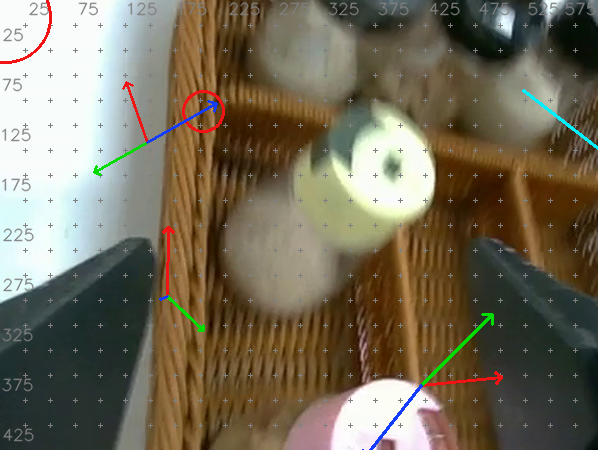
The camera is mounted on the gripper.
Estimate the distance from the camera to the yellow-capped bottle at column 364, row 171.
Around 24 centimeters
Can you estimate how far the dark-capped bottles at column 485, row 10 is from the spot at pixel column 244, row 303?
Around 18 centimeters
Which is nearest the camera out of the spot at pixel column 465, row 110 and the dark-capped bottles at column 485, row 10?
The dark-capped bottles at column 485, row 10
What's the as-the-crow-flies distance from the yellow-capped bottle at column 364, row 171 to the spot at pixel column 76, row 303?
Around 15 centimeters
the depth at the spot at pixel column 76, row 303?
Around 11 centimeters
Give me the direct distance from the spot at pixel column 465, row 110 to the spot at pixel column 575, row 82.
Around 7 centimeters
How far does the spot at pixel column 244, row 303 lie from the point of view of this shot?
Around 32 centimeters
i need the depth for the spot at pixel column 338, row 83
Around 36 centimeters
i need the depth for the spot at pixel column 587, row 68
Around 34 centimeters
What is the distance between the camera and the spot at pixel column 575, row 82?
Around 36 centimeters
